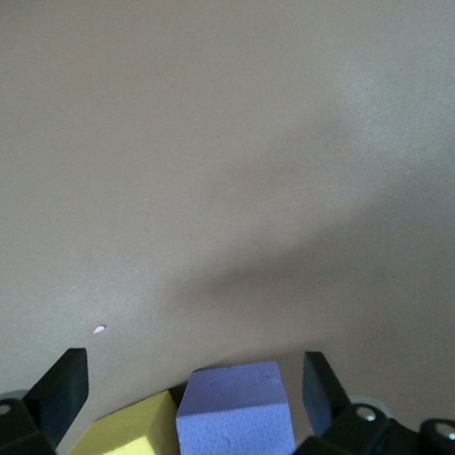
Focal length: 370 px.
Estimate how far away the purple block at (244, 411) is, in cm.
19.3
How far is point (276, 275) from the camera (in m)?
0.250
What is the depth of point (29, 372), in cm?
25.8
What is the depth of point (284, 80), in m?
0.249
